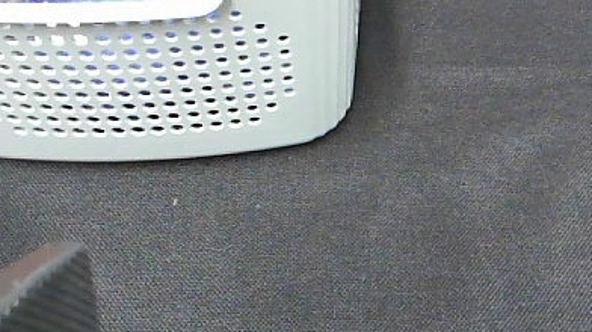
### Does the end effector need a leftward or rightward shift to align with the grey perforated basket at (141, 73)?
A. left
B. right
A. left

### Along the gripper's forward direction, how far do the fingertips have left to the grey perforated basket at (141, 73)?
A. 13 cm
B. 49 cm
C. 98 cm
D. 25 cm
D. 25 cm

